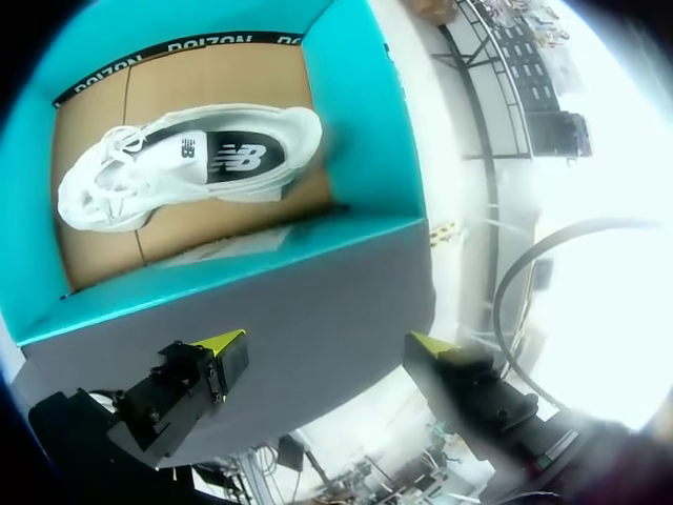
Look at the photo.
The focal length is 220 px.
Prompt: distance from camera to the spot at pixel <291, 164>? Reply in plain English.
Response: Roughly 163 millimetres.

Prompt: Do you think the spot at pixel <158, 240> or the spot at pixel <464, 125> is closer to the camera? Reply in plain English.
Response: The spot at pixel <158, 240> is closest.

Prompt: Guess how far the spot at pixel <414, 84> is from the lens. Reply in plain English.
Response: 1299 millimetres.

